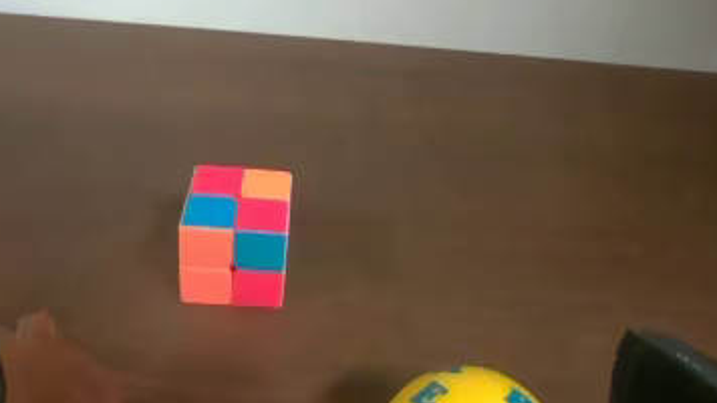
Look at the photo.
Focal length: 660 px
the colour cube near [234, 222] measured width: 0.050 m
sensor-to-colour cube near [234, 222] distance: 0.307 m
